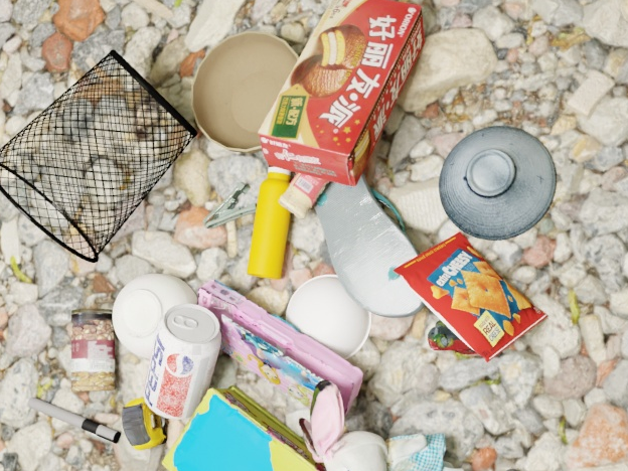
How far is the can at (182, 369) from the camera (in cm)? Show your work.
Edge pixels: (196, 304), (169, 419)
True size ≈ 14.3 cm
Size in the image = √((196 − 169)² + (419 − 304)²) = 118 px
Focal length ≈ 920 px
Distance = focal length × true size ÷ size in the image = 920 × 14.3 ÷ 118 = 111.5 cm
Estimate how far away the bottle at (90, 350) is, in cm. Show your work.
Edge pixels: (93, 309), (93, 391)
True size ≈ 10.7 cm
Size in the image = 391 − 309 = 82 px
Distance = focal length × true size ÷ size in the image = 920 × 10.7 ÷ 82 = 120.0 cm
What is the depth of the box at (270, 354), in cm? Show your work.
Edge pixels: (198, 298), (357, 395)
True size ≈ 22.5 cm
Size in the image = √((357 − 198)² + (395 − 298)²) = 186 px
Distance = focal length × true size ÷ size in the image = 920 × 22.5 ÷ 186 = 111.3 cm
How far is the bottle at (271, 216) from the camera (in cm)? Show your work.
Edge pixels: (280, 168), (264, 278)
True size ≈ 13.8 cm
Size in the image = √((280 − 264)² + (278 − 168)²) = 111 px
Distance = focal length × true size ÷ size in the image = 920 × 13.8 ÷ 111 = 114.4 cm
